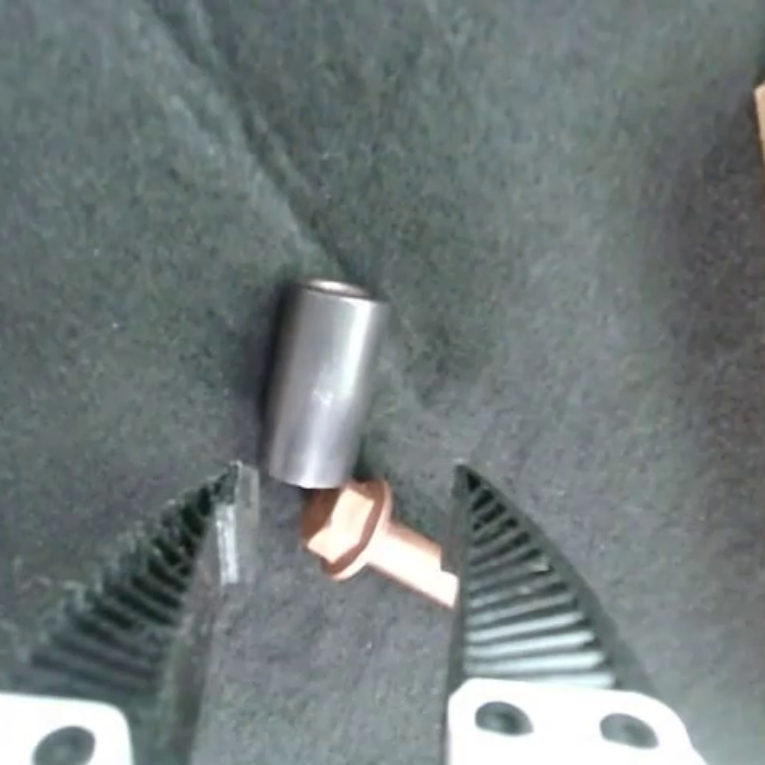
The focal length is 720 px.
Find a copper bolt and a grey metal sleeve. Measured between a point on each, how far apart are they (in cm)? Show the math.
Copper bolt: at (373, 545), depth ~ 14.7 cm
Grey metal sleeve: at (327, 384), depth ~ 13.9 cm
Offset in the image plane ~ 3.4 cm
Depth offset = 14.7 - 13.9 = 0.8 cm
Distance = sqrt(offset in the image plane**2 + depth offset**2) = sqrt(3.4**2 + 0.8**2) = 3.5 cm
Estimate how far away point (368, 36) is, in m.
0.14
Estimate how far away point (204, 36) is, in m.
0.13
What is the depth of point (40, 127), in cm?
13.5
